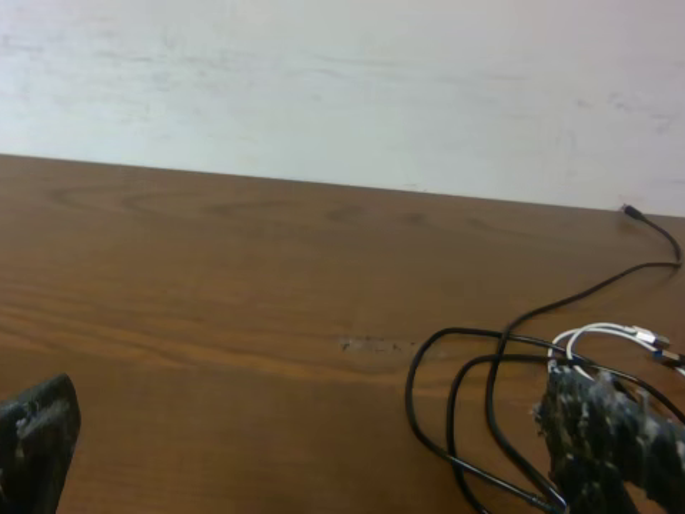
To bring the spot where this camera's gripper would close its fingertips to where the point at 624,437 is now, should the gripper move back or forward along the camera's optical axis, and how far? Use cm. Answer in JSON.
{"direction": "back", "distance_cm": 1.8}

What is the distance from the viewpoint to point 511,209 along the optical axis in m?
0.606

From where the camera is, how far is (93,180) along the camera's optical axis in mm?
548

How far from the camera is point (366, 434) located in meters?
0.291

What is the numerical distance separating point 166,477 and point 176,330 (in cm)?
12.3

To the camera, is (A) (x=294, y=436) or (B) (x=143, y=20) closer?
(A) (x=294, y=436)

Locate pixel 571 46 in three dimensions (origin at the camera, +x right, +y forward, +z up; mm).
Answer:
(252, 532, 233)

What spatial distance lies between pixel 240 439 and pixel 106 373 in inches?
4.25

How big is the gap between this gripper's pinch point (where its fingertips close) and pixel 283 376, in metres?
0.235

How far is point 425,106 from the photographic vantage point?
0.558 m

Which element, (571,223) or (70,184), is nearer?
(70,184)

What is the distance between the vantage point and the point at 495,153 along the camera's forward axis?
59.1 centimetres

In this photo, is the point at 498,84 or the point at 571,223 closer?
the point at 498,84

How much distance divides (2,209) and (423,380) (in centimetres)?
46.7

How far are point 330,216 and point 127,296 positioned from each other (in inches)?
9.66

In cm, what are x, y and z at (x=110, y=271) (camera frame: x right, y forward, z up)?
(-20.8, 39.8, -1.3)

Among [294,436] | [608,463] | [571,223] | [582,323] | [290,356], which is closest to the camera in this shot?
[608,463]

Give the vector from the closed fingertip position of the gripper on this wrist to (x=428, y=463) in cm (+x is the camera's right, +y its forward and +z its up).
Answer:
(6.0, 18.5, -8.8)

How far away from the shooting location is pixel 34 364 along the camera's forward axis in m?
0.300

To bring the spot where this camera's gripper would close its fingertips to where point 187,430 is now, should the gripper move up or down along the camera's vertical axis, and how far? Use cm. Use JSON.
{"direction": "down", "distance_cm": 7.1}

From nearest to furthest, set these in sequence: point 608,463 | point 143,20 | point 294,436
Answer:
point 608,463
point 294,436
point 143,20

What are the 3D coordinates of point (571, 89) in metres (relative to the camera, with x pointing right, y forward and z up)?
(0.262, 0.556, 0.194)

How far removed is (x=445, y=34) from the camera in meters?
0.519

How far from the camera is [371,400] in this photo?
31.5cm

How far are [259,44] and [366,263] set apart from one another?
277mm

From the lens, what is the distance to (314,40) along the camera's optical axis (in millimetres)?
514

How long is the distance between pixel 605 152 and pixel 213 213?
0.481 metres
